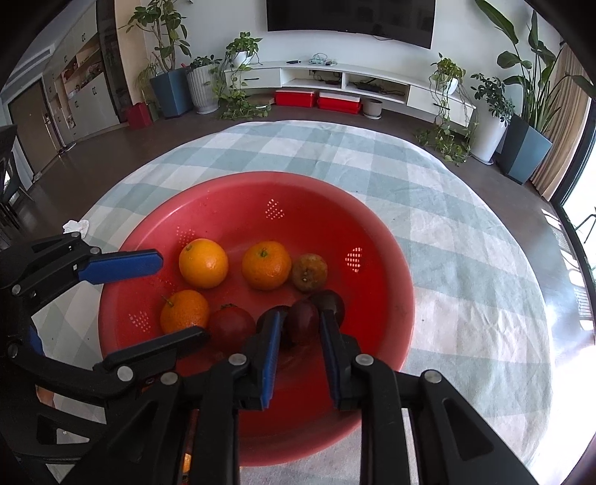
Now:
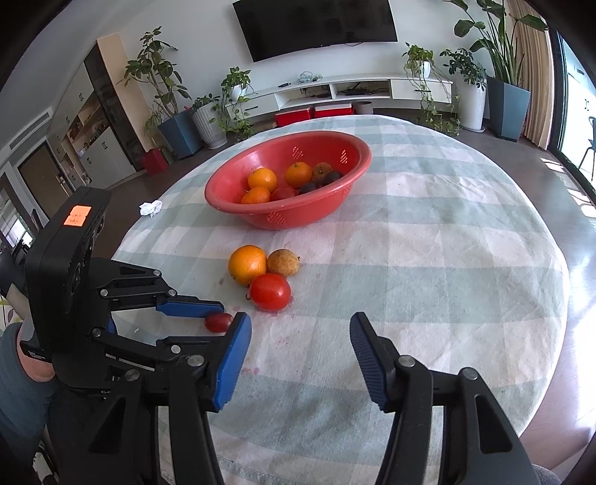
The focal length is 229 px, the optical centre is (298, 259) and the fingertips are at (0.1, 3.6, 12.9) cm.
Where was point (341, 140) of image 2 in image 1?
[352, 218]
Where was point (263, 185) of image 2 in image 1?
[200, 285]
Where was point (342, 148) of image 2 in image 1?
[355, 239]
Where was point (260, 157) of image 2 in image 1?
[212, 207]
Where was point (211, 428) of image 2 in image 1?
out of view
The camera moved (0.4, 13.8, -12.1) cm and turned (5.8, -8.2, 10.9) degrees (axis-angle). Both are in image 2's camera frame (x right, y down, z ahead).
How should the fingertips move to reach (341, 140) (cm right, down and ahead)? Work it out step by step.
In image 1: (352, 218)
Lens distortion: too large to triangulate
Depth ≈ 26.9 cm
Right of the camera ≈ 5.6 cm
Down from the camera ≈ -15.7 cm
From the fingertips = (right, down, depth) − fingertips = (5.6, -15.7, 26.9) − (0.1, 3.6, 12.9) = (5.5, -19.3, 14.0) cm
Between the fingers? no
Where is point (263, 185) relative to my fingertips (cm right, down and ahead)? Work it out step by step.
In image 1: (200, 285)
Lens distortion: small
Corrected for the turn = (200, 285) rotated by (-5.8, 8.2, -10.9) degrees = (244, 322)
Parallax in y = 322 − 185 = 137 px
Pixels from centre = 322 − 259 = 63 px
Depth = (focal length × move down − pixels from centre × move ahead) ÷ parallax = (229 × 13.8 − 63 × (-12.1)) ÷ 137 = (3160.2 − (-762.3)) ÷ 137 = 3922.5 ÷ 137 = 28.6 cm
Right of the camera ≈ -4.7 cm
Down from the camera ≈ -9.6 cm
From the fingertips = (right, down, depth) − fingertips = (-4.7, -9.6, 28.6) − (0.1, 3.6, 12.9) = (-4.8, -13.2, 15.7) cm
Between the fingers? no
